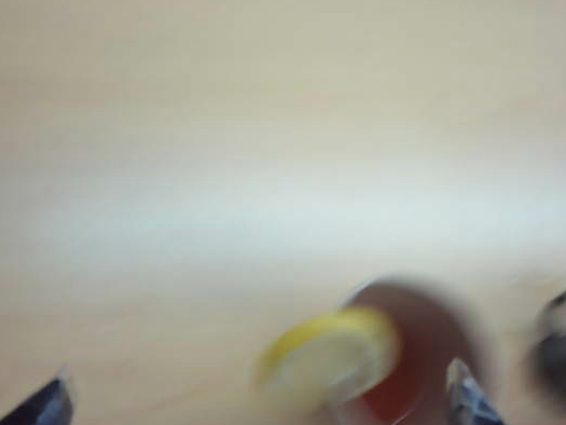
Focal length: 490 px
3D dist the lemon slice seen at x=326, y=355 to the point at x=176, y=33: 27.7 cm.
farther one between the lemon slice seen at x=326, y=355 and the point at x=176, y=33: The point at x=176, y=33.
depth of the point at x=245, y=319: 28.7 cm.
